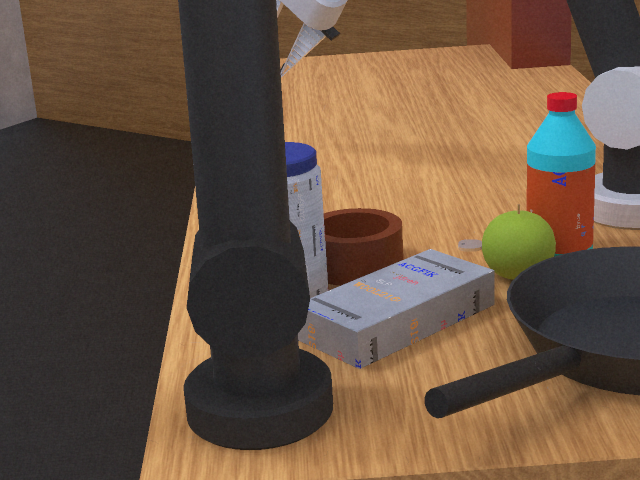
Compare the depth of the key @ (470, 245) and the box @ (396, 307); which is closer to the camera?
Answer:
box
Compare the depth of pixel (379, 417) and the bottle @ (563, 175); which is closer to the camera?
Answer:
pixel (379, 417)
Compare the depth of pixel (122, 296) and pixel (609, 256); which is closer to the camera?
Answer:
pixel (609, 256)
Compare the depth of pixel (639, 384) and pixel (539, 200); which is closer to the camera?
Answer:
pixel (639, 384)
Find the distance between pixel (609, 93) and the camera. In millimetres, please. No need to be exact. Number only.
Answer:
1243
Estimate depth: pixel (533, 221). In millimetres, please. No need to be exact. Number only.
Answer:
1141
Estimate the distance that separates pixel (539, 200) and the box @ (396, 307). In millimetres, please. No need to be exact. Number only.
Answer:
235
